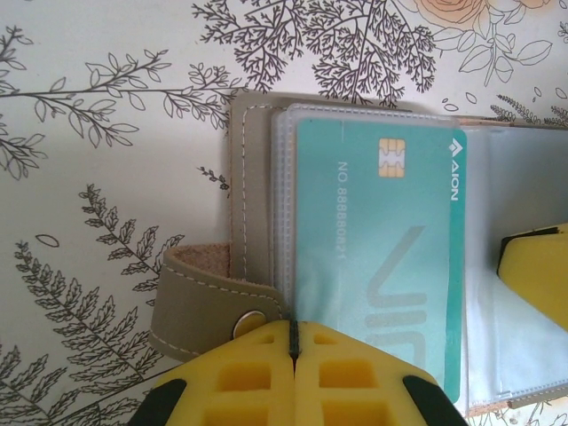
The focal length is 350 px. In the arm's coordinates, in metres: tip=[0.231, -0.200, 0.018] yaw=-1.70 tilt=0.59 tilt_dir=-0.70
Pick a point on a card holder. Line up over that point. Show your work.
Card holder: pixel (253, 195)
Spot straight below the gripper: (284, 332)
Gap right in the image ≈ -0.009 m
Gap up in the image ≈ 0.039 m
Image right, in the arm's axes = (cos(yaw), sin(yaw)) = (cos(-1.70), sin(-1.70)) = (-0.129, -0.992)
Image up, in the arm's axes = (-sin(yaw), cos(yaw)) = (0.992, -0.129)
Move = gap right · image right + gap up · image up = -0.009 · (-0.129, -0.992) + 0.039 · (0.992, -0.129) = (0.040, 0.004) m
Goal = tip + move = (0.231, -0.200) + (0.040, 0.004) = (0.271, -0.196) m
Length of the move = √(0.040² + 0.004²) = 0.040 m
Already lined up (within 0.02 m)? 0.040 ≥ 0.02, so no
